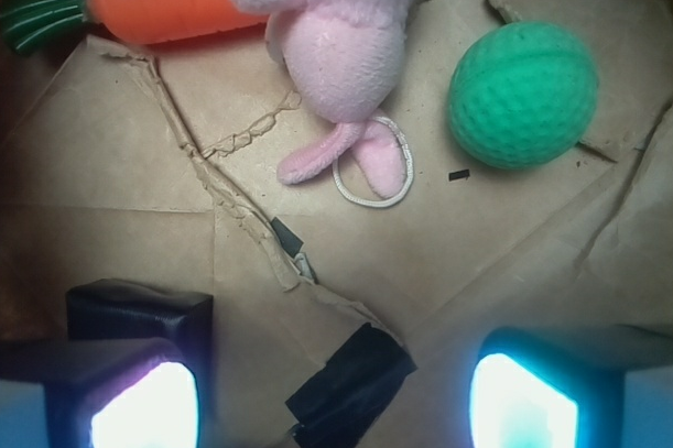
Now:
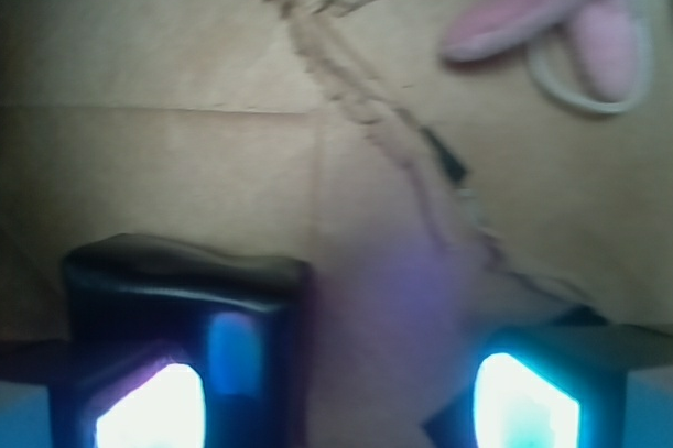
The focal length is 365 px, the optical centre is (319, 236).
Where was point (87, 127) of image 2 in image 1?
[80, 218]
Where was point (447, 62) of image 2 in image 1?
[282, 183]
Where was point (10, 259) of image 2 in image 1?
[28, 298]
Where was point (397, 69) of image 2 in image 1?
[256, 186]
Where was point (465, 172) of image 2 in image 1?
[300, 243]
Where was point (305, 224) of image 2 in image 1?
[207, 275]
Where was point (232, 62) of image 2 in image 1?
[163, 183]
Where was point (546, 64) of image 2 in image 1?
[340, 181]
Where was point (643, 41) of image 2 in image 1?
[407, 160]
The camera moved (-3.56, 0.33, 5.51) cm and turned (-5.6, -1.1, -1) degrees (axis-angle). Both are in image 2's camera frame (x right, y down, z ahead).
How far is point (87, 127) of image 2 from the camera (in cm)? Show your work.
Match in image 1: (80, 218)
Lens distortion: too large to triangulate
Estimated depth ~ 8.0 cm
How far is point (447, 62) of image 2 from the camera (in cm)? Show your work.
Match in image 1: (282, 183)
Lens distortion: small
With the camera's turn undone = (282, 183) rotated by (5.6, 1.1, 1) degrees = (290, 145)
Shift in x = 290 - 447 = -157 px
Pixels from centre = 290 - 319 = -29 px
Depth = (focal length * move right - pixels from centre * move ahead) / shift = (365 * (-3.56) - (-29) * 5.51) / (-157) = (-1299.4 - (-159.79)) / (-157) = -1139.61 / (-157) = 7.3 cm
